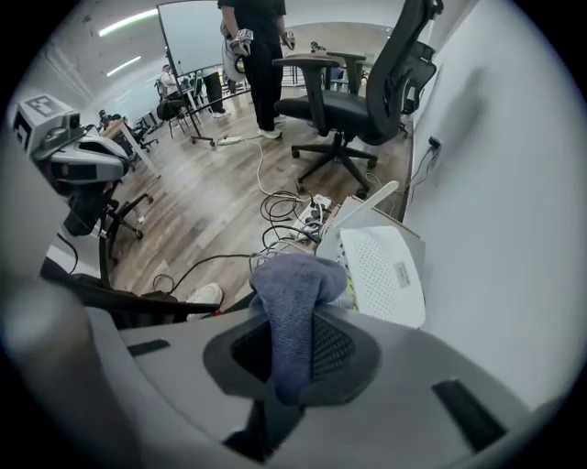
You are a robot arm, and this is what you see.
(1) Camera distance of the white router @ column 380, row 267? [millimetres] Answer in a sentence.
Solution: The photo places the white router @ column 380, row 267 at a depth of 186mm.
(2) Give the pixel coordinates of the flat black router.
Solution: I don't see any flat black router in this image.
